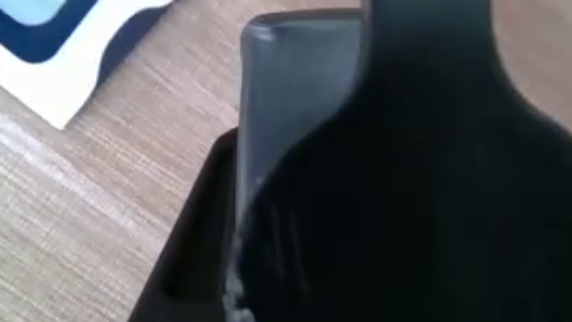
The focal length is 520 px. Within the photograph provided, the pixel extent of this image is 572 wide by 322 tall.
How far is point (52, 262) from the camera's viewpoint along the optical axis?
249mm

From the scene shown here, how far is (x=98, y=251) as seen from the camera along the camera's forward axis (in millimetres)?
252

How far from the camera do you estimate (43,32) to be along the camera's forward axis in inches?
8.04

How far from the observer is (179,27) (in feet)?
0.888

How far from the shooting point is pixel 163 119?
264 mm

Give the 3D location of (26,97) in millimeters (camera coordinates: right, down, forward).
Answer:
(-116, -28, 228)

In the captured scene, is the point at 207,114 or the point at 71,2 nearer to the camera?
the point at 71,2

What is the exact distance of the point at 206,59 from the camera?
27.0 centimetres

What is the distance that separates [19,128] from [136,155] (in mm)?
59

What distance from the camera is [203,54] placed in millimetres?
271

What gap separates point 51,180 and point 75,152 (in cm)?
1.8

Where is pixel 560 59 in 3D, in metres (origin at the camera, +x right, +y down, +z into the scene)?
(0.156, -0.058, 0.293)

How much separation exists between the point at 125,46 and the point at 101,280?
11.4 cm

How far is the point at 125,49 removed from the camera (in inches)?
9.65

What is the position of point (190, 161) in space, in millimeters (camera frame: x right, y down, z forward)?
(-48, 0, 262)

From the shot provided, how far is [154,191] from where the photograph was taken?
0.259 m

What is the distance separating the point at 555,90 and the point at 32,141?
0.923ft

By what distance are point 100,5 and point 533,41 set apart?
0.758 ft
